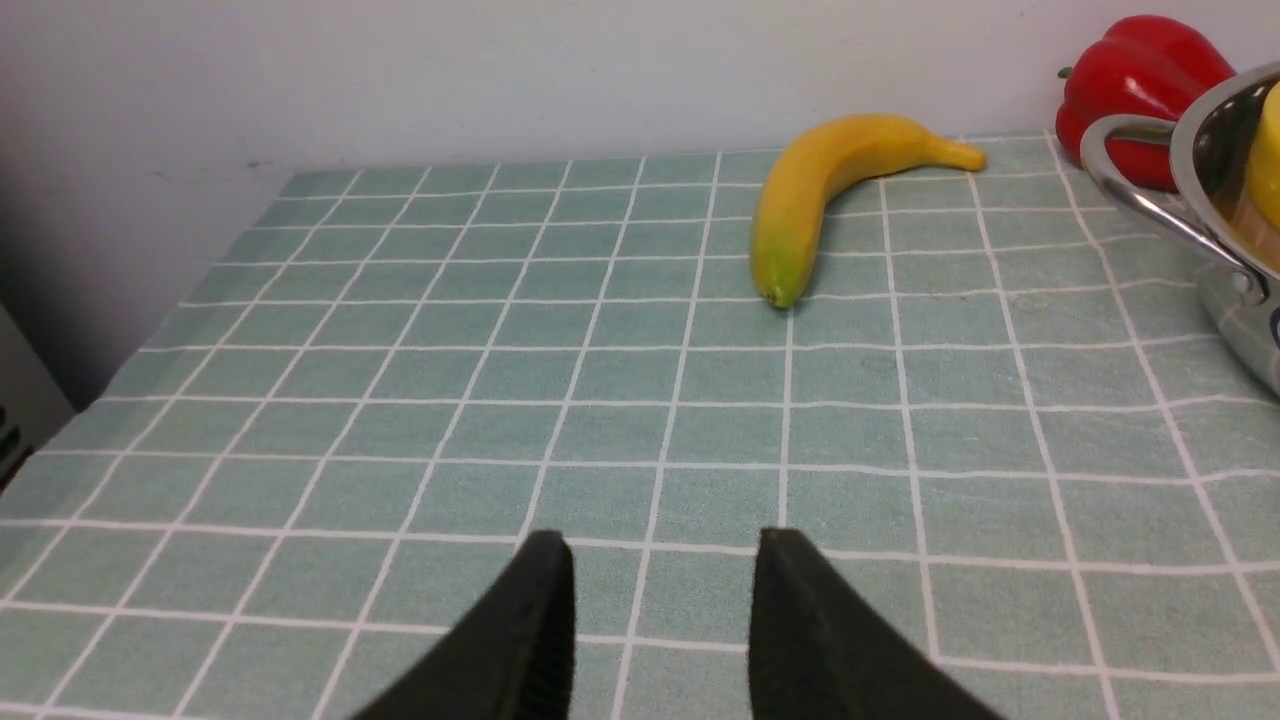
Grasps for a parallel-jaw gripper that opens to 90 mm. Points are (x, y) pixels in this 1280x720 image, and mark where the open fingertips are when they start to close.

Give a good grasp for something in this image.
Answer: [[759, 175], [865, 237]]

